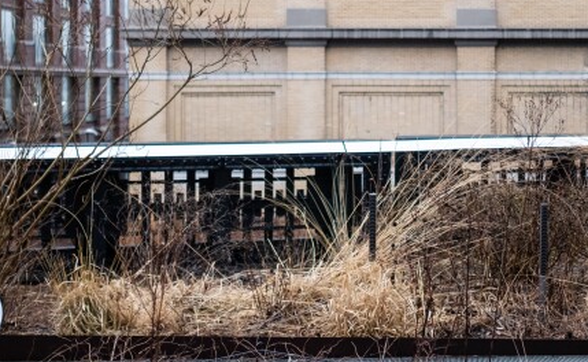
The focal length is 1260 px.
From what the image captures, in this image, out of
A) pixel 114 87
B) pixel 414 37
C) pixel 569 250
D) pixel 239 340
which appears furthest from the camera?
pixel 114 87

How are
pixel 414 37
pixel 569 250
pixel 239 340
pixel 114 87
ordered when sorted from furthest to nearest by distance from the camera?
pixel 114 87 > pixel 414 37 > pixel 569 250 > pixel 239 340

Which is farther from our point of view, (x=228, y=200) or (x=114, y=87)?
(x=114, y=87)

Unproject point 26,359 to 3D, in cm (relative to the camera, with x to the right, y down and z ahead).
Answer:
(-199, 133, 973)

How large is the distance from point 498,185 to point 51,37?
493 centimetres

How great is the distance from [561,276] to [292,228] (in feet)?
9.36

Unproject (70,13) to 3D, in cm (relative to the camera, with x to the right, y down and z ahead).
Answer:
(-232, -176, 1328)

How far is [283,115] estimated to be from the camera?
39155 mm

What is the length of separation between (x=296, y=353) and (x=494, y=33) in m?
30.2

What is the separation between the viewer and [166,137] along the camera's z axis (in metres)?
38.9

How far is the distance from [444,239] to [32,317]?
356 centimetres

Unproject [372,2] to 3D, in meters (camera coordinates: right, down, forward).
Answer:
(2.41, -5.55, 38.75)

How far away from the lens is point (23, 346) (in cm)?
969

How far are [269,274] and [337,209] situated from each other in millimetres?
1507

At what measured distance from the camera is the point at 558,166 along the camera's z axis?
11.9 metres

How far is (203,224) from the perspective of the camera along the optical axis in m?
11.9

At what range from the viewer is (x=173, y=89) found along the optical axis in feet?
129

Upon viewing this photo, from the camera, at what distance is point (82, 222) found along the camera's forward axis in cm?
1238

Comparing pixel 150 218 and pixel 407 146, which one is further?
pixel 407 146

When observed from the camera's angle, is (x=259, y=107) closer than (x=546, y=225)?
No

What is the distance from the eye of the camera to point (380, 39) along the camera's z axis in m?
38.5

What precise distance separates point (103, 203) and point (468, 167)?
349 cm

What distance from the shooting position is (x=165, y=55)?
129ft
